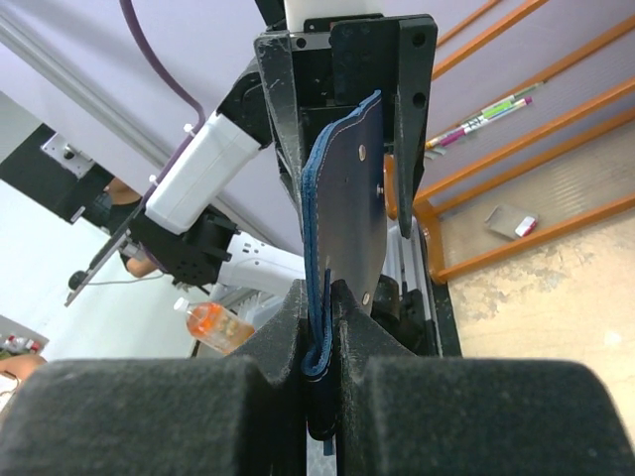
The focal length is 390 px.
Question: Compute the depth of the spot at pixel (x=444, y=86) in camera coordinates. Tell me briefly.
Answer: The spot at pixel (x=444, y=86) sits about 61.8 cm away.

Question: The spot at pixel (x=471, y=19) and the spot at pixel (x=501, y=432): which of them is farther from the lens? Tell me briefly.
Answer: The spot at pixel (x=471, y=19) is deeper.

Question: Farther one, the spot at pixel (x=252, y=311) or the spot at pixel (x=141, y=124)? Tell me briefly.
Answer: I'd go with the spot at pixel (x=252, y=311).

Question: How far does the spot at pixel (x=444, y=86) sit from the spot at pixel (x=471, y=19)? Tell me briefly.
Answer: It's about 10.8 cm.

Question: How far are the spot at pixel (x=252, y=311) and the spot at pixel (x=104, y=155) from each other? Tell me briefly.
Answer: Best guess: 56.6 cm.

